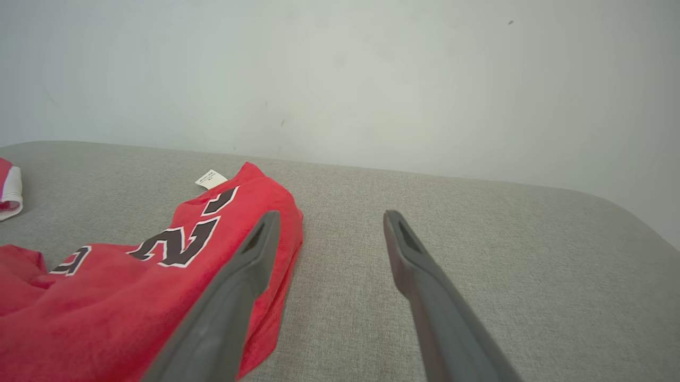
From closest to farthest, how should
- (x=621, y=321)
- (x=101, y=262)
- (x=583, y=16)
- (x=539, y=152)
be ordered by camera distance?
(x=101, y=262) → (x=621, y=321) → (x=583, y=16) → (x=539, y=152)

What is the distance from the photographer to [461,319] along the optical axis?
60mm

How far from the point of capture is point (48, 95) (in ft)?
1.835

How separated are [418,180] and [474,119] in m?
0.211

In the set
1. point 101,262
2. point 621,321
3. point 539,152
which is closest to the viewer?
point 101,262

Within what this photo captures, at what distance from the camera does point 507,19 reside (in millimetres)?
379

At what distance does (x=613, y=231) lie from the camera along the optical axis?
28.0 centimetres

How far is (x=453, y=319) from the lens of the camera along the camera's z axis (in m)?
0.061

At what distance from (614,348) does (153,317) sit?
0.281 m

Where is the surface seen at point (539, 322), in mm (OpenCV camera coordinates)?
(143, 94, 178)

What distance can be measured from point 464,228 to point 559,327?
4.12 inches

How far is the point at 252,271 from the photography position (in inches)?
3.13

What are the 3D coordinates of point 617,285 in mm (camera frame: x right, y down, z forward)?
(241, 82, 211)

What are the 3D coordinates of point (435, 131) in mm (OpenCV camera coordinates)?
(183, -109, 485)

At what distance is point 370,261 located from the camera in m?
0.213

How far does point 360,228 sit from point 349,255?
37 mm

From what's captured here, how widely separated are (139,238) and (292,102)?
0.355 metres

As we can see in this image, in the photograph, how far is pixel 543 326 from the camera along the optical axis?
176 millimetres

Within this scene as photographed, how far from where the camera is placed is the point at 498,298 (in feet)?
0.631

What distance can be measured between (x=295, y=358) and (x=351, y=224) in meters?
0.125

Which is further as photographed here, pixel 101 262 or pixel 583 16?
pixel 583 16

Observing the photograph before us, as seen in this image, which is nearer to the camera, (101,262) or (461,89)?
(101,262)

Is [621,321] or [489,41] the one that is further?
[489,41]
